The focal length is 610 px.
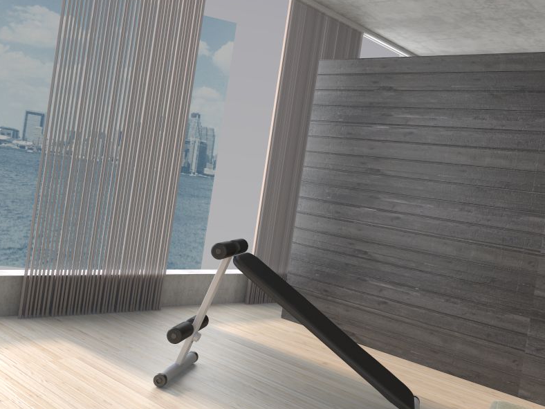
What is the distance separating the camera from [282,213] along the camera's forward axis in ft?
18.4

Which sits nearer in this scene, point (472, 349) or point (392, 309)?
point (472, 349)

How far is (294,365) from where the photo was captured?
12.3 ft

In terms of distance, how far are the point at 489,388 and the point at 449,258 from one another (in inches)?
34.0

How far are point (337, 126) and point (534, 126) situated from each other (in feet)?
5.05

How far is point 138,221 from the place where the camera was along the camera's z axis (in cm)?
449

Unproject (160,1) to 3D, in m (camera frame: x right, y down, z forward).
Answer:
(-0.79, -1.44, 4.38)

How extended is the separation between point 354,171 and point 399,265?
2.67 ft

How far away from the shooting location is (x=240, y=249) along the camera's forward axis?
128 inches

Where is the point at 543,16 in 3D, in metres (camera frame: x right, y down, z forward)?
(2.22, -1.54, 4.93)

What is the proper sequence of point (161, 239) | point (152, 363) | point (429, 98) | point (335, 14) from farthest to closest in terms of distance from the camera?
1. point (335, 14)
2. point (161, 239)
3. point (429, 98)
4. point (152, 363)

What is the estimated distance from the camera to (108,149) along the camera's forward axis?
4.23 m

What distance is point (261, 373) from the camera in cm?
349

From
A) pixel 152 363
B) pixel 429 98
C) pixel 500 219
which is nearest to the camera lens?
pixel 152 363

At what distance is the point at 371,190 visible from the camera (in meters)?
4.56

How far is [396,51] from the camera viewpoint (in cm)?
670

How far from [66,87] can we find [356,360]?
2490 mm

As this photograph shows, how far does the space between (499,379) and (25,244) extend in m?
31.4

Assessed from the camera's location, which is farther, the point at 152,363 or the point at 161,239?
the point at 161,239

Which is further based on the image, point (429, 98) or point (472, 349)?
point (429, 98)

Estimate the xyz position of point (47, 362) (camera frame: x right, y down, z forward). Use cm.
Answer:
(-115, 81, 318)

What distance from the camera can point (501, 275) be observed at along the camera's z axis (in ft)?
12.6

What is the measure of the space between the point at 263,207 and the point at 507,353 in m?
2.43
